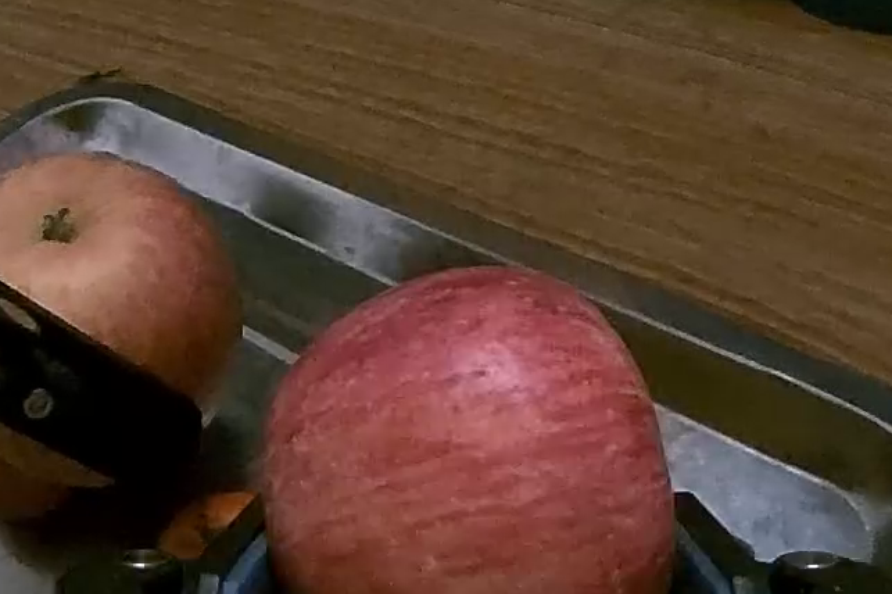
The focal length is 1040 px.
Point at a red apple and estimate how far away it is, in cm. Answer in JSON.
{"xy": [462, 464], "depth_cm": 10.5}
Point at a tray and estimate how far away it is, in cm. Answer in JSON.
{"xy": [801, 451], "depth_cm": 21.5}
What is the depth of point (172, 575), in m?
0.100
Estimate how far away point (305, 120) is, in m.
0.320
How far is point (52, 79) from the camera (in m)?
0.352
